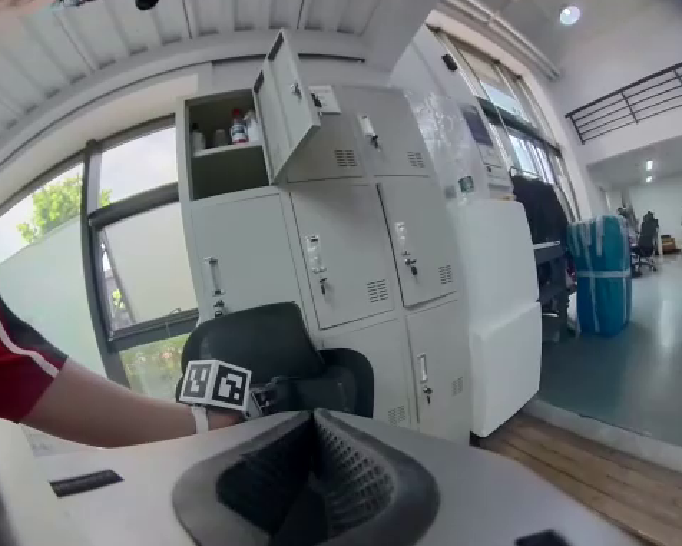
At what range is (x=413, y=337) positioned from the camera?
0.72 m

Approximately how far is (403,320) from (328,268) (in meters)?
0.30

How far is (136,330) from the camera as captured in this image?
95.3 cm

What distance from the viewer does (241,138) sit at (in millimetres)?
718

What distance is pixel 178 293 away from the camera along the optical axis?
117.9 cm

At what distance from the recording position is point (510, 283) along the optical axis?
2.863ft

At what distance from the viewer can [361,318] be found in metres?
0.66

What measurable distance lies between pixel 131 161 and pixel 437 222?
2.01 m

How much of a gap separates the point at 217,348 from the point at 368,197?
2.097 feet

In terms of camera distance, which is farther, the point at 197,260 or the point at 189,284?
the point at 189,284

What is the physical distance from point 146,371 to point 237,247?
1.28m

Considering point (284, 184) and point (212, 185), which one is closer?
point (284, 184)

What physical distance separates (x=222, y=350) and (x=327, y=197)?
53.1cm

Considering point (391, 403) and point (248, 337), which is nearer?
point (248, 337)

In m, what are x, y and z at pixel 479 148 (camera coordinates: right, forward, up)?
(1.214, 1.685, 1.104)

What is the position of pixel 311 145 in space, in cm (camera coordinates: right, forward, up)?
(-8.7, 67.9, 42.5)

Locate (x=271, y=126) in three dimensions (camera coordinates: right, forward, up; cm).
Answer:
(-19.7, 59.5, 45.5)

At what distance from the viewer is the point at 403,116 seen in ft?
2.73

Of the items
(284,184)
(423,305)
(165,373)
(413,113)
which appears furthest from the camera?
(165,373)

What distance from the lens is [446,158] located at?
0.89 meters

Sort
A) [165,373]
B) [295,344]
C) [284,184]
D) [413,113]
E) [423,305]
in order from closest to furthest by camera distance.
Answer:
[295,344] → [284,184] → [423,305] → [413,113] → [165,373]

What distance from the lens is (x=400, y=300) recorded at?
0.71 metres

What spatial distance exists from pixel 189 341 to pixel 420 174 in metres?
0.94
